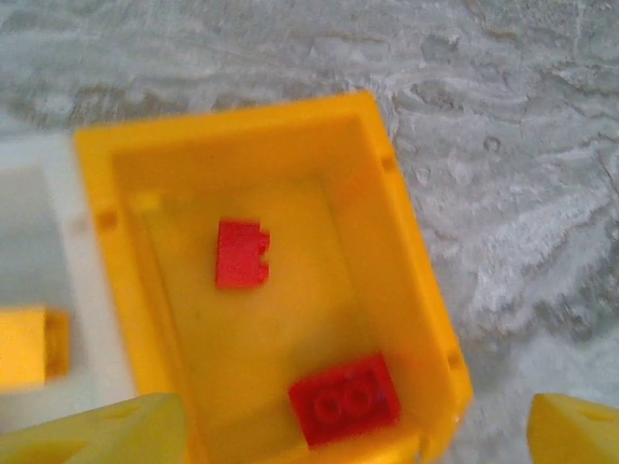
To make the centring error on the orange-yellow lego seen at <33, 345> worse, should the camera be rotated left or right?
right
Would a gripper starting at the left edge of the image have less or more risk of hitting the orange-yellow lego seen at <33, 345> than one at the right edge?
more
